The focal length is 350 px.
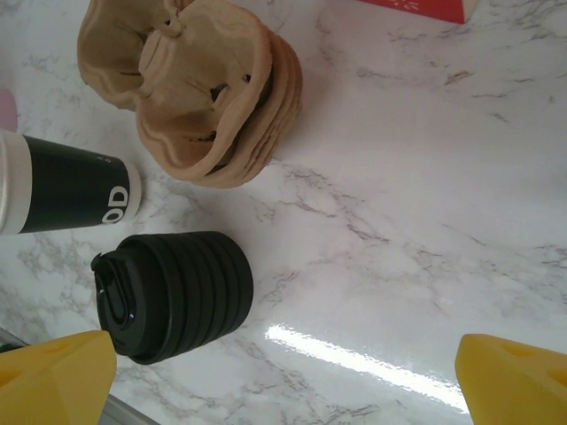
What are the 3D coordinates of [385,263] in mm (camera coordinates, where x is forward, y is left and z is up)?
(224, -66, -31)

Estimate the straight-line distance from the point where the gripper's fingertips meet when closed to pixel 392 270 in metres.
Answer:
0.147

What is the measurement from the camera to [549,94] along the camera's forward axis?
0.182m

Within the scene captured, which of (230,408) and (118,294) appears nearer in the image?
(118,294)

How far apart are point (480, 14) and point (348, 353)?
8.81 inches

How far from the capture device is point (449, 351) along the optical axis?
20.5 cm

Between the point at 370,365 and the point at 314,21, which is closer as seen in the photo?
the point at 370,365

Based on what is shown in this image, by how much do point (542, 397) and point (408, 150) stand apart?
0.569 feet

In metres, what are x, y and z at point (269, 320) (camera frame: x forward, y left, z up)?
(0.269, 0.010, -0.082)

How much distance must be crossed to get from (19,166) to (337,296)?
0.242 meters

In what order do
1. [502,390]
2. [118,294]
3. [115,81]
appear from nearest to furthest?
[502,390] → [118,294] → [115,81]

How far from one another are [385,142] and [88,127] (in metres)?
0.338

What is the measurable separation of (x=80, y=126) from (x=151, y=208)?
159mm

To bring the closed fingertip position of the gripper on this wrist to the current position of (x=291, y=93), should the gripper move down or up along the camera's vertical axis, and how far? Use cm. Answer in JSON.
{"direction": "up", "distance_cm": 10.6}

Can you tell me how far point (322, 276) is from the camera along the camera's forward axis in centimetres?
24.7

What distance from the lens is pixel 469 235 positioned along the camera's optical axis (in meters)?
0.201

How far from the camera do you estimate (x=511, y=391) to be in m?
0.072

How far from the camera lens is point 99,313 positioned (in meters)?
0.248

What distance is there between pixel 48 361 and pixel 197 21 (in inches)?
8.59

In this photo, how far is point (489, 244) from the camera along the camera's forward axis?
195 mm

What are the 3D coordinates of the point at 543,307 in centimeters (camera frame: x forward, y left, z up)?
(18.3, -13.8, -4.9)

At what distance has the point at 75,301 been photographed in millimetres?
404

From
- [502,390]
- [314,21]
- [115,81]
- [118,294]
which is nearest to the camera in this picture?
[502,390]

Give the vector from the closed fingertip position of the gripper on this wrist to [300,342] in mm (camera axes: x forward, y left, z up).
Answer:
(162, -12, -57)

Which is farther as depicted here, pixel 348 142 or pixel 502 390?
pixel 348 142

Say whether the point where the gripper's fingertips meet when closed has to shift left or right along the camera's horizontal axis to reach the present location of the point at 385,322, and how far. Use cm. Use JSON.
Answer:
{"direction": "right", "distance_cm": 6.6}

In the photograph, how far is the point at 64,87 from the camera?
0.419 metres
